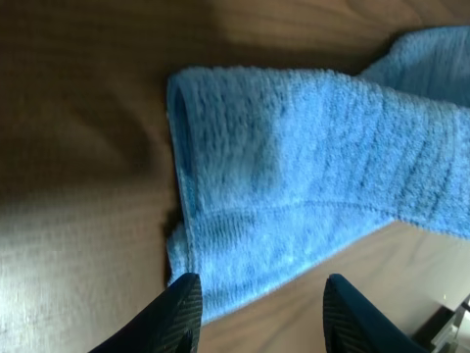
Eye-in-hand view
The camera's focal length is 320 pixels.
**Question:** Give me the side offset to the blue cloth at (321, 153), measured from the fingertips. Report lengths in cm.
**Answer:** Right: 3 cm.

**Question:** How much does the wrist need to advance for the fingertips to be even with the blue cloth? Report lengths in cm.
**Answer:** Approx. 7 cm.

